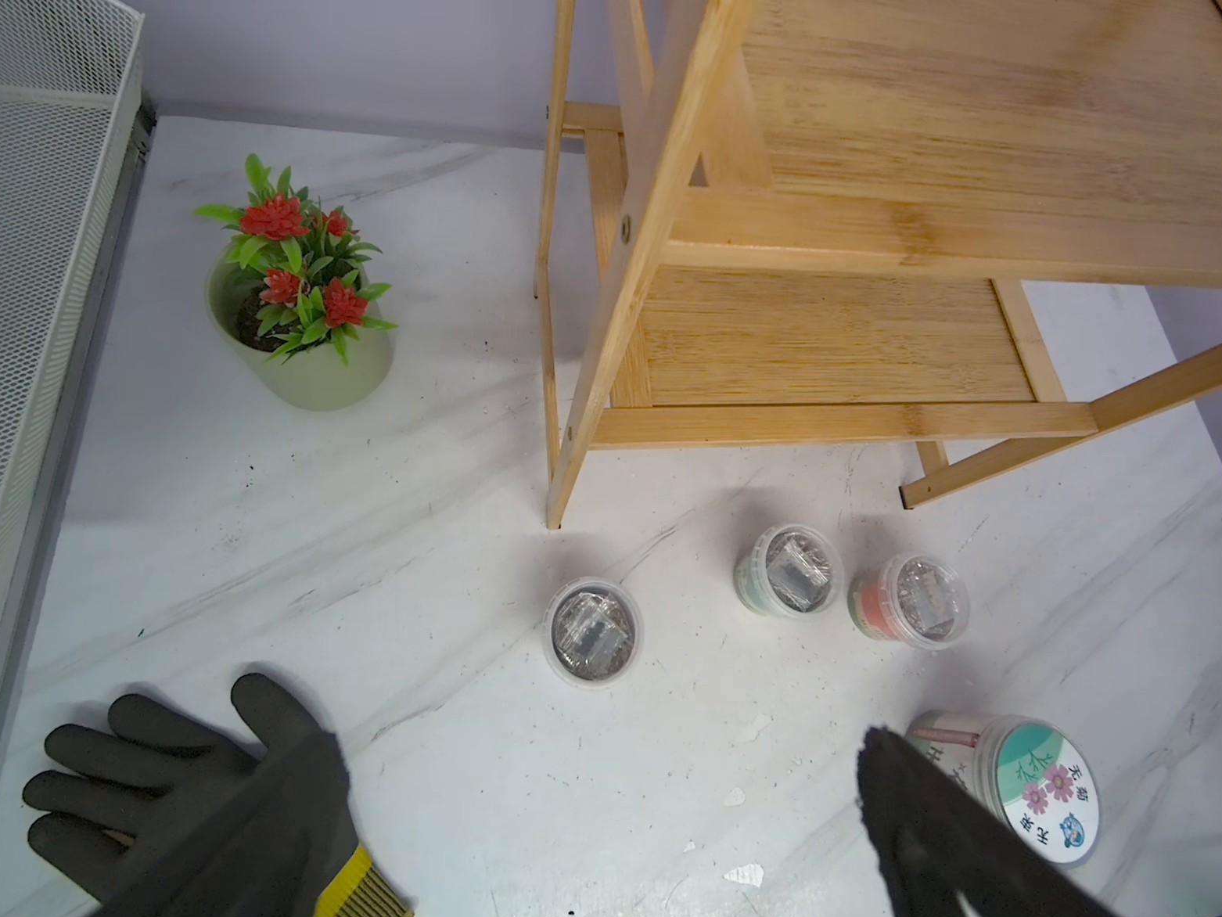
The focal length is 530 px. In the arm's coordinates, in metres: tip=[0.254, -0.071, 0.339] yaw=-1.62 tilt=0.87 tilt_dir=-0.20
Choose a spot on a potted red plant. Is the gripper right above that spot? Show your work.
Potted red plant: pixel (300, 300)
Spot straight below the gripper: (529, 710)
Gap right in the picture: about -0.156 m
Gap up in the picture: about 0.217 m
Picture right, in the arm's axes = (cos(yaw), sin(yaw)) = (cos(-1.62), sin(-1.62)) = (-0.049, -0.999)
Picture up, in the arm's axes = (-sin(yaw), cos(yaw)) = (0.999, -0.049)
Move = gap right * picture right + gap up * picture up = -0.156 * (-0.049, -0.999) + 0.217 * (0.999, -0.049) = (0.224, 0.145) m
New position = tip + move = (0.254, -0.071) + (0.224, 0.145) = (0.478, 0.074) m
Length of the move = sqrt(0.224^2 + 0.145^2) = 0.267 m
Lined up (within 0.02 m)? 0.267 >= 0.02, so no
